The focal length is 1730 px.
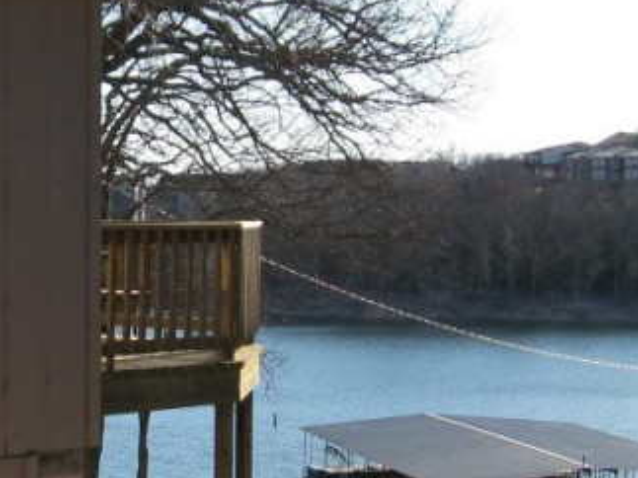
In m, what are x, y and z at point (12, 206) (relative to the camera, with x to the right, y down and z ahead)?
(-1.66, -0.18, 9.29)

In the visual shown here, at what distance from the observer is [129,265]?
1166 centimetres

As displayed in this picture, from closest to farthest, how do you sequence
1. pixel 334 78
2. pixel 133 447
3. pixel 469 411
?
pixel 334 78 → pixel 133 447 → pixel 469 411

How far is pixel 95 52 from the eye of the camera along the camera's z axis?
9.72m

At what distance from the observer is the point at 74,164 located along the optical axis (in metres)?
9.67

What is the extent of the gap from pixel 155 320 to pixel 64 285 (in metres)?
2.11

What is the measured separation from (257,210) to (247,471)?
27.1 feet

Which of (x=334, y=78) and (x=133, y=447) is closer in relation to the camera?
(x=334, y=78)

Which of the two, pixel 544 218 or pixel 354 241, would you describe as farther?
pixel 544 218

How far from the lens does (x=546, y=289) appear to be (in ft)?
267

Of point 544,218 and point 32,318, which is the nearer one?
point 32,318

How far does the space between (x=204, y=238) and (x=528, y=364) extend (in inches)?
2295

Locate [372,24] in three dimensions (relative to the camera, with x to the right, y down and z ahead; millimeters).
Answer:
(657, -2691, 22091)

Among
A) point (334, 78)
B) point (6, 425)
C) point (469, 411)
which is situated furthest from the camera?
point (469, 411)

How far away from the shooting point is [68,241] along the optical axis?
9.61 m

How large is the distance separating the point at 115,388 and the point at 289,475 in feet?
130

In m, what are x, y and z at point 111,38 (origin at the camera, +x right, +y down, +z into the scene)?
(-2.63, -2.55, 21.93)

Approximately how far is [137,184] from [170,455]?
2403cm

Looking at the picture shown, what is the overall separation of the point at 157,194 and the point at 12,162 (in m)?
13.3

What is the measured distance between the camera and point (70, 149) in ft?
31.6

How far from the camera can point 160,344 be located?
38.8ft

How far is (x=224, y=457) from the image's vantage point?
13355mm

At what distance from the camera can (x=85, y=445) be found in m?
9.90
